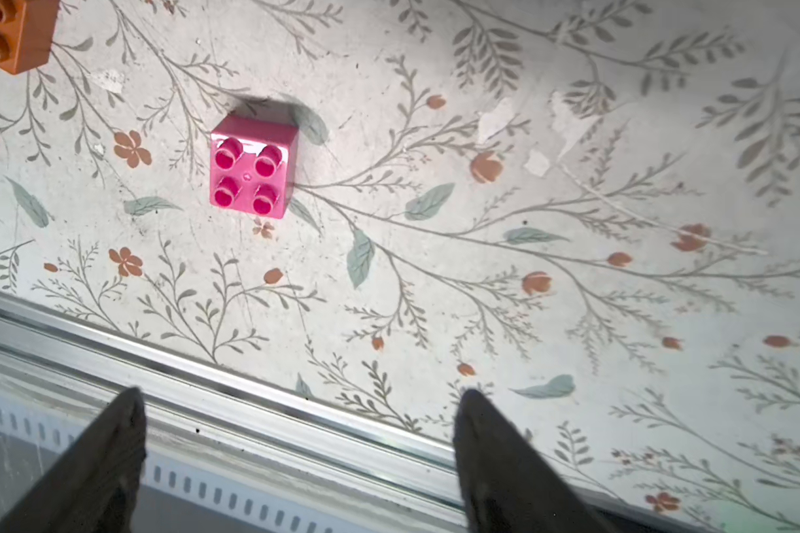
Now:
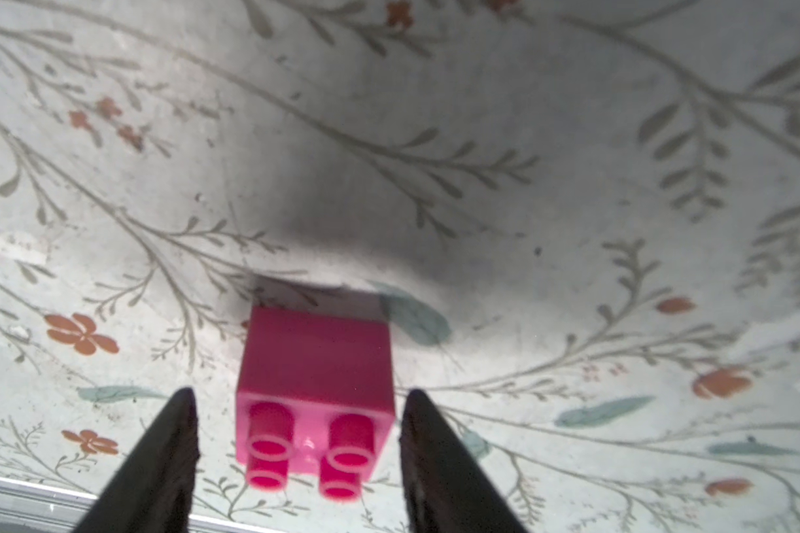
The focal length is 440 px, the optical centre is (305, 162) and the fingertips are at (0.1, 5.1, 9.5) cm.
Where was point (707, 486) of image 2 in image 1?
[522, 283]
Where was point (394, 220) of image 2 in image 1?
[286, 49]
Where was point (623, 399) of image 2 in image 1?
[437, 187]
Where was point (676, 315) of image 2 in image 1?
[438, 109]
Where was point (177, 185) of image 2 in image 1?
[188, 33]
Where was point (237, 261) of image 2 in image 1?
[215, 83]
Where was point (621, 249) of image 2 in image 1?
[395, 62]
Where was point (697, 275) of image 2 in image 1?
[438, 78]
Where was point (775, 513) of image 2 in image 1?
[581, 316]
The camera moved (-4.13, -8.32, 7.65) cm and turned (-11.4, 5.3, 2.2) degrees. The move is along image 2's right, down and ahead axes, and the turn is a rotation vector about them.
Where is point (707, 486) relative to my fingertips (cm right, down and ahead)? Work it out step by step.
Same point in image 1: (522, 283)
Lens distortion: small
Corrected for the turn = (522, 283) rotated by (11.4, -5.3, -2.2) degrees = (470, 183)
Parallax in y = 183 - 486 = -303 px
Pixels from centre = 183 - 162 = 21 px
Depth = (focal length × move down - pixels from centre × move ahead) / parallax = (440 × (-8.32) - 21 × 7.65) / (-303) = (-3660.8 - 160.65) / (-303) = -3821.45 / (-303) = 12.6 cm
Right of the camera ≈ 11.6 cm
Down from the camera ≈ 8.7 cm
From the fingertips = (right, down, depth) - fingertips = (11.6, 8.7, 12.6) - (0.1, 5.1, 9.5) = (11.5, 3.6, 3.1) cm
Between the fingers? no
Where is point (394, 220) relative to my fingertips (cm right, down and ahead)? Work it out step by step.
Same point in image 1: (286, 49)
Lens distortion: small
Corrected for the turn = (286, 49) rotated by (11.4, -5.3, -2.2) degrees = (235, -51)
Parallax in y = -51 - 220 = -271 px
Pixels from centre = -51 - 162 = -213 px
Depth = (focal length × move down - pixels from centre × move ahead) / parallax = (440 × (-8.32) - (-213) × 7.65) / (-271) = (-3660.8 - (-1629.45)) / (-271) = -2031.35 / (-271) = 7.5 cm
Right of the camera = (x - centre x) × depth / focal length = (394 - 305) × 7.5 / 440 = 1.5 cm
Down from the camera = (y - centre y) × depth / focal length = (220 - 162) × 7.5 / 440 = 1.0 cm
From the fingertips = (right, down, depth) - fingertips = (1.5, 1.0, 7.5) - (0.1, 5.1, 9.5) = (1.4, -4.1, -2.0) cm
Between the fingers? no
